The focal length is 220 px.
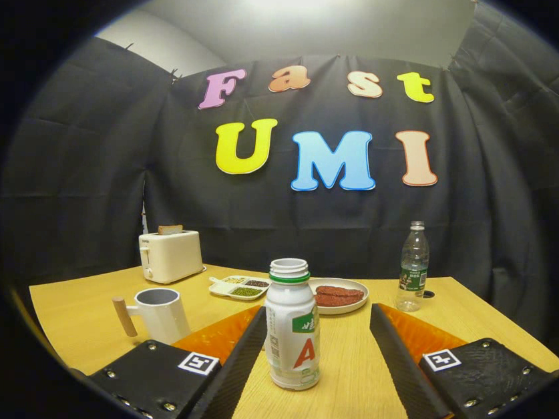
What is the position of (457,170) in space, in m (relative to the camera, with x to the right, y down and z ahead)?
(0.732, -0.210, 0.683)

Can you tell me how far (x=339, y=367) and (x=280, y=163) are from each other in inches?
33.92

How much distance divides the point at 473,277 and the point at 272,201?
0.928 meters

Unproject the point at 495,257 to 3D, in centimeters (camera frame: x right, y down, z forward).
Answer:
(83.0, 20.2, 52.1)

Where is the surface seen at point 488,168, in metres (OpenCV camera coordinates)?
(0.843, -0.224, 0.580)

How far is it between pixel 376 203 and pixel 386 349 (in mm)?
785

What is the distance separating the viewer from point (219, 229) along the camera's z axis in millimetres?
983

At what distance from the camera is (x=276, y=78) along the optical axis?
100.3 centimetres

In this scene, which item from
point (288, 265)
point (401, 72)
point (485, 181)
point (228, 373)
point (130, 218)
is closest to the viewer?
point (228, 373)

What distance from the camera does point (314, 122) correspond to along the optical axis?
904mm

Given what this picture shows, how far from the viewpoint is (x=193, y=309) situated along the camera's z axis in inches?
16.76

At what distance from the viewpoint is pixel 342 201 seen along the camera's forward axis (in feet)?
2.737

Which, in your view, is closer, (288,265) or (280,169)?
(288,265)

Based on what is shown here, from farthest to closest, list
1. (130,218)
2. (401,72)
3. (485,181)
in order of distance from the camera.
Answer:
(130,218) > (401,72) > (485,181)

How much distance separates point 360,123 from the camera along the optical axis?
84.5 cm

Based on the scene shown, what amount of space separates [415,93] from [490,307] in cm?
108.1

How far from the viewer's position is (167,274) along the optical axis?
58.5cm

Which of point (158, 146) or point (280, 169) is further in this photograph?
point (158, 146)

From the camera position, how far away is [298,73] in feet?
3.180

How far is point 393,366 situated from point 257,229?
0.869 meters

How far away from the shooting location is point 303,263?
203mm

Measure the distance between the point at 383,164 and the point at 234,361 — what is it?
89.9 cm

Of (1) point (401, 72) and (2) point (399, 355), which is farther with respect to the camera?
(1) point (401, 72)
